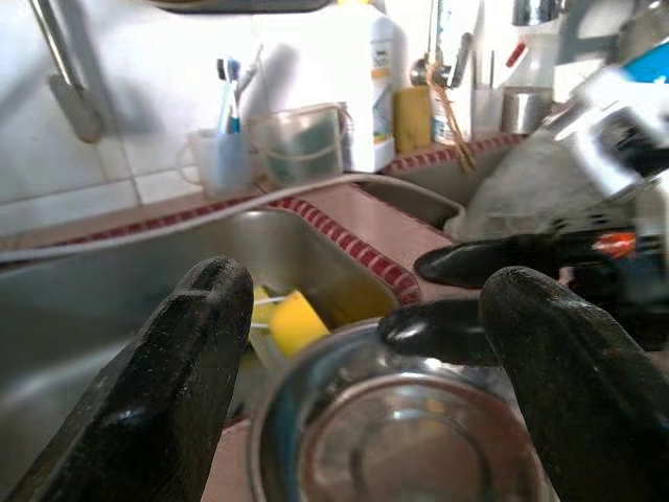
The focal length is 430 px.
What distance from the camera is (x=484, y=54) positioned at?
63.0 cm

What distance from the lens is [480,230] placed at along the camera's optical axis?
614 mm

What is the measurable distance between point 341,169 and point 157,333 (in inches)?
19.44

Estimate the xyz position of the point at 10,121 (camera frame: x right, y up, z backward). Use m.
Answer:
(-0.354, 0.136, -0.456)

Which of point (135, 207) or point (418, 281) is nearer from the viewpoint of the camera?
point (418, 281)

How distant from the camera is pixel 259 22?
537 millimetres

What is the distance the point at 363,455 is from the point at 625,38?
0.80 metres

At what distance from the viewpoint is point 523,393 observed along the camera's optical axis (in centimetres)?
8.4

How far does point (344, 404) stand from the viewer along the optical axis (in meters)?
0.22

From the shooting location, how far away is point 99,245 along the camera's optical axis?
457mm

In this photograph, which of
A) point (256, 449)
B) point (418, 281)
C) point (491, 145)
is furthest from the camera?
point (491, 145)

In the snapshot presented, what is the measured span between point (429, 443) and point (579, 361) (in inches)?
6.10

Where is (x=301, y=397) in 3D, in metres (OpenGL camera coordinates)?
(-0.018, -0.075, -0.210)

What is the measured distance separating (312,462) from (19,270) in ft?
1.33

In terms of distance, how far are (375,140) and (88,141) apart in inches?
13.23

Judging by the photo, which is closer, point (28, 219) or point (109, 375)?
point (109, 375)

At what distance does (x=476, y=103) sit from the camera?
0.67 metres

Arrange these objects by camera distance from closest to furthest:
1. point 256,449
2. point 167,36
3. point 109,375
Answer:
1. point 109,375
2. point 256,449
3. point 167,36

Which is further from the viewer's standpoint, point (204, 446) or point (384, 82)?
point (384, 82)

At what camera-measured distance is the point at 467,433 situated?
20.5 centimetres

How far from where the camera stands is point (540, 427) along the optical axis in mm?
78

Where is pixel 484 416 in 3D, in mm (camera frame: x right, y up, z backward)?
(74, -85, -211)

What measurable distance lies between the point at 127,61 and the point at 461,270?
453mm
